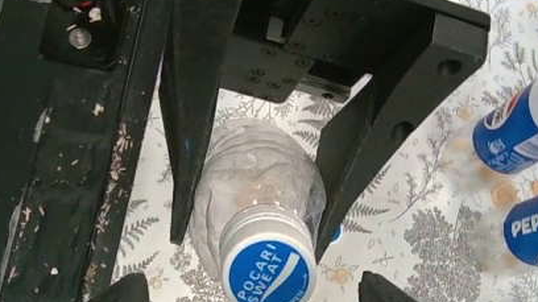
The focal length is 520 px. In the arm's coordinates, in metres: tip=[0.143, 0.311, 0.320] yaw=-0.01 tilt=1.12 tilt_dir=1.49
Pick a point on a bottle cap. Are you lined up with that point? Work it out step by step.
Bottle cap: pixel (268, 264)
Spot straight below the gripper: (250, 287)
Offset right in the picture: about 0.005 m
Offset up in the picture: about 0.007 m
Picture right, in the arm's axes = (cos(yaw), sin(yaw)) = (cos(-0.01), sin(-0.01)) = (1.000, -0.010)
Picture up, in the arm's axes = (-sin(yaw), cos(yaw)) = (0.010, 1.000)
Move = offset right * picture right + offset up * picture up = 0.005 * (1.000, -0.010) + 0.007 * (0.010, 1.000) = (0.005, 0.007) m
New position = tip + move = (0.143, 0.311) + (0.005, 0.007) = (0.148, 0.318) m
Distance to move = sqrt(0.005^2 + 0.007^2) = 0.009 m
Lined up (within 0.02 m)? 0.009 < 0.02, so yes
